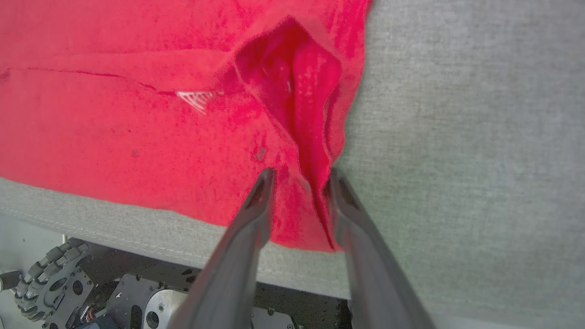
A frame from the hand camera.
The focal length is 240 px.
**Q: distance between the garment at <109, 109> and the spot at <176, 125>?**
About 0.049 metres.

**Depth of the garment at <109, 109> from the viewer?**
About 0.146 metres.

**Distance of the cushion at <476, 134> from the lens?**
About 0.097 metres.

**What distance separates the spot at <115, 9> from the camera?**
About 0.134 metres.

**What's the distance from my viewpoint to the spot at <107, 199>?**
About 0.154 metres.

**Find the distance between the spot at <542, 225> and the camera.**
About 0.093 metres.

**please estimate depth for the spot at <416, 62>**
About 0.100 metres.

**Which of these two is further from the camera: the spot at <545, 152>, the spot at <176, 125>?**
The spot at <176, 125>.

